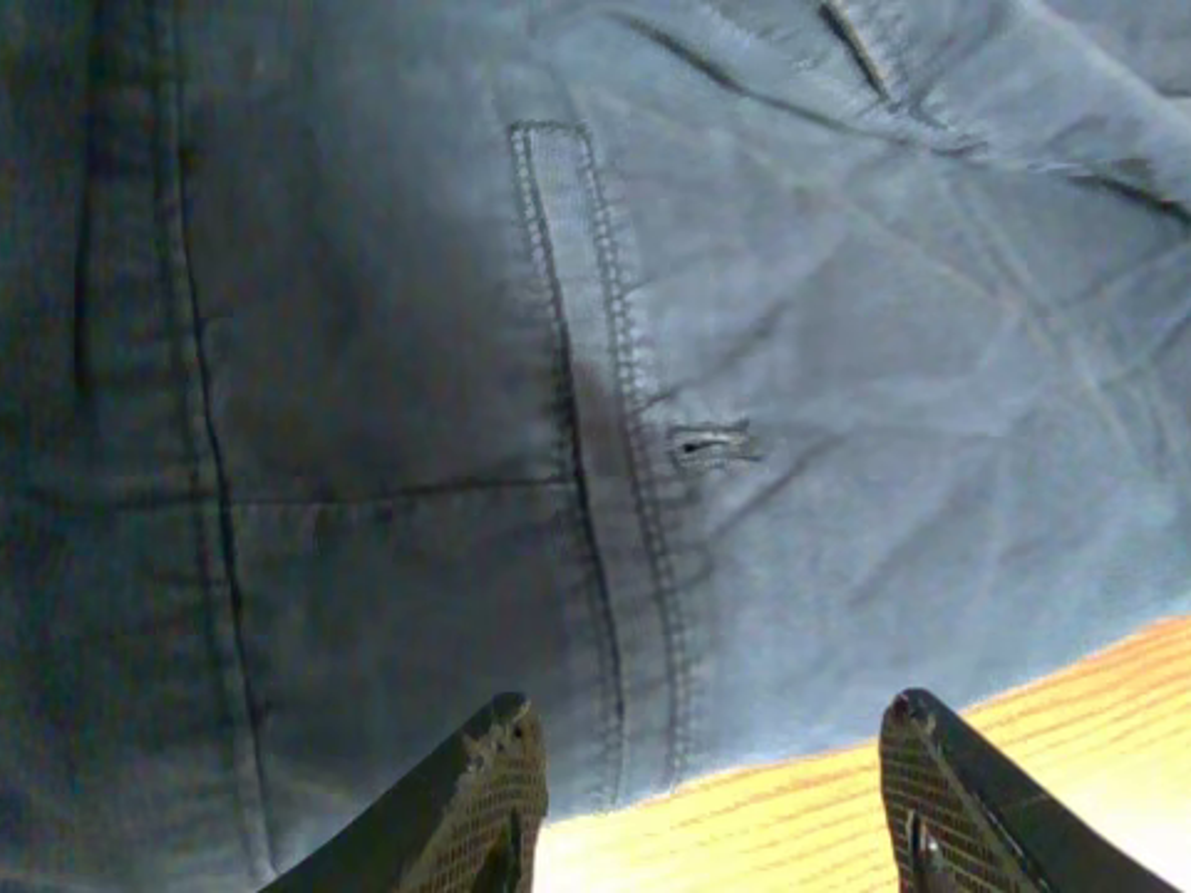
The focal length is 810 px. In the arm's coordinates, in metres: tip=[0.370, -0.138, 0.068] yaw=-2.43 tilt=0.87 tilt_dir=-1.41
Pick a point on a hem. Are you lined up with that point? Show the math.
Hem: pixel (636, 618)
Where the gripper would land if lowered vertically: (579, 712)
Gap right in the picture ≈ 0.008 m
Gap up in the picture ≈ 0.015 m
Picture right, in the arm's axes = (cos(yaw), sin(yaw)) = (cos(-2.43), sin(-2.43)) = (-0.757, -0.653)
Picture up, in the arm's axes = (-sin(yaw), cos(yaw)) = (0.653, -0.757)
Move = gap right × picture right + gap up × picture up = 0.008 × (-0.757, -0.653) + 0.015 × (0.653, -0.757) = (0.004, -0.017) m
New position = tip + move = (0.370, -0.138) + (0.004, -0.017) = (0.374, -0.155) m
Length of the move = √(0.004² + (-0.017)²) = 0.017 m
Lined up (within 0.02 m)? 0.017 < 0.02, so yes
